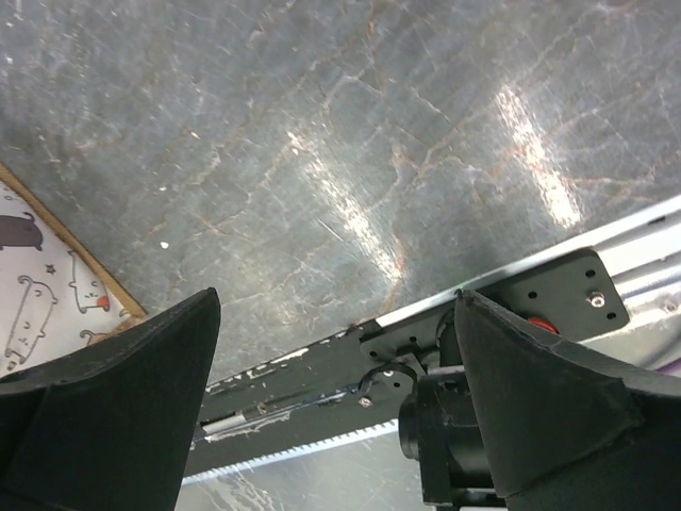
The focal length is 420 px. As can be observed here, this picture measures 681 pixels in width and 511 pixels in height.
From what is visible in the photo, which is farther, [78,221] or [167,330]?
[78,221]

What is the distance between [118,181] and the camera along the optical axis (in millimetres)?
349

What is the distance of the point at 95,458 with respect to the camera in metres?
0.08

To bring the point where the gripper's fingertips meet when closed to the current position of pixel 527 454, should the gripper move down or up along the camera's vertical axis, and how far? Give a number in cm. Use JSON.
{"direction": "down", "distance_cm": 2.7}

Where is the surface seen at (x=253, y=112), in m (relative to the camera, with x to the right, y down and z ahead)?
(-0.061, -0.102, 0.293)

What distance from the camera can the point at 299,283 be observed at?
14.10 inches

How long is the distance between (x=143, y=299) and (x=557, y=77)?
394 millimetres

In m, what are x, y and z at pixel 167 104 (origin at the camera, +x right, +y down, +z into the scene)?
(-0.128, -0.112, 0.305)

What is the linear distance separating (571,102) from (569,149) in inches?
1.12

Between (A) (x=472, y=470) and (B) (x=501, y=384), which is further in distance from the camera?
(A) (x=472, y=470)

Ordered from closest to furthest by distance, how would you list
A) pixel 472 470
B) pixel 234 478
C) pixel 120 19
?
1. pixel 472 470
2. pixel 120 19
3. pixel 234 478

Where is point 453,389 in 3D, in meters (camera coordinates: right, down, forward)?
(0.062, 0.073, 0.228)

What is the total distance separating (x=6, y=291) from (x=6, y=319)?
2.4 centimetres

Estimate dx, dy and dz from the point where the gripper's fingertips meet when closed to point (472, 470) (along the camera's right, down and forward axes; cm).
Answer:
(6.7, 8.8, 5.3)

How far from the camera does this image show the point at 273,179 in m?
0.32

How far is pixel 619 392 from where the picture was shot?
6.1 centimetres

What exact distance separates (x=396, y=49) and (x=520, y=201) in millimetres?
129

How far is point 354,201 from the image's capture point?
31.0cm

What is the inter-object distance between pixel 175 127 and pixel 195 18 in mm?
78

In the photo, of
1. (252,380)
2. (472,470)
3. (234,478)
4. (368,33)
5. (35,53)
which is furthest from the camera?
(234,478)

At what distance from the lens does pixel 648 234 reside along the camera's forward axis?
0.27m

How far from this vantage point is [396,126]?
276 millimetres

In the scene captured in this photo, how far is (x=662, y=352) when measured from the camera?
312 millimetres

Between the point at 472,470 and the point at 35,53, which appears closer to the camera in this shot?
the point at 472,470

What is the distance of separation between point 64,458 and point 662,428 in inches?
3.50

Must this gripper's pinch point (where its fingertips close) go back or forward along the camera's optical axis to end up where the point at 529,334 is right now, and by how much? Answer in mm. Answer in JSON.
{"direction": "back", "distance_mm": 50}

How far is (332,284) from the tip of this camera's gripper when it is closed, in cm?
20.2
